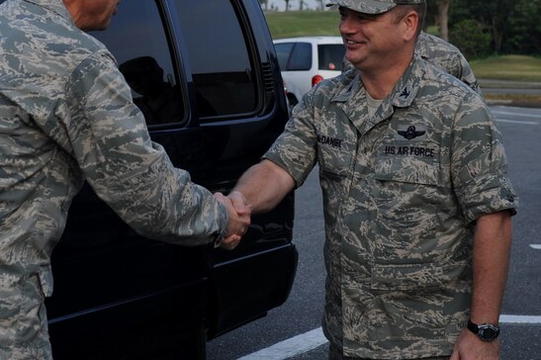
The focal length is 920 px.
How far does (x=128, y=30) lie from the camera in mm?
3767

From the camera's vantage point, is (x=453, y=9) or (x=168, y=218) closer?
(x=168, y=218)

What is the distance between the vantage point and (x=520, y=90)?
29.5 meters

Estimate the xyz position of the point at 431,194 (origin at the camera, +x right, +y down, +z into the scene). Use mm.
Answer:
(467, 42, 2643)

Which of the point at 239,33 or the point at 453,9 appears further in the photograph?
the point at 453,9

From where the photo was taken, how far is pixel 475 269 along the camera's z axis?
8.57 ft

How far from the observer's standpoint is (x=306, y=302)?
6.15 meters

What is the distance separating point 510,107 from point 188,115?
66.4 feet

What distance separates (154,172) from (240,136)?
169cm

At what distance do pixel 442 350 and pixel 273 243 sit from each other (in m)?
1.72

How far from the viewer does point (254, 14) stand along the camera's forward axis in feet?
14.4

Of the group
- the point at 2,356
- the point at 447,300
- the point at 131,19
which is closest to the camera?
the point at 2,356

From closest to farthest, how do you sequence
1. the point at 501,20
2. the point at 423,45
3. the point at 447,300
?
the point at 447,300 → the point at 423,45 → the point at 501,20

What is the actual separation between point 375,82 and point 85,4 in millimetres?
881

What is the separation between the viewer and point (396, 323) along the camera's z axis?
105 inches

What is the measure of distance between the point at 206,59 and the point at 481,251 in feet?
6.32

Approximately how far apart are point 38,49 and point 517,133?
14.7 m

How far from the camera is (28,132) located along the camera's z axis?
2.31 metres

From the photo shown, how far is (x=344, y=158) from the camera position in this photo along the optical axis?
2766mm

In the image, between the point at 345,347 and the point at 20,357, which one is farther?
the point at 345,347

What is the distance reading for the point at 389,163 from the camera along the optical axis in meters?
2.67

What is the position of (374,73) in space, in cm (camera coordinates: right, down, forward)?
(31, -32, 277)

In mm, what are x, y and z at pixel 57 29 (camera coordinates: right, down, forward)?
(-538, -383, 2364)
